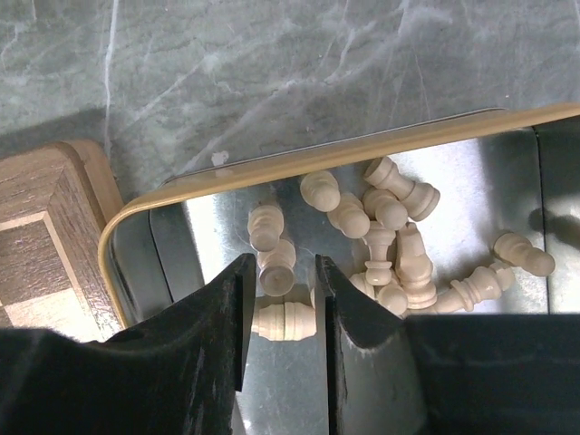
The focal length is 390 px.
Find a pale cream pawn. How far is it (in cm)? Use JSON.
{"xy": [515, 249], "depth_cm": 17.8}
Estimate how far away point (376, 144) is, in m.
0.132
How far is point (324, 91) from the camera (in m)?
0.173
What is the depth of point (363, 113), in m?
0.176
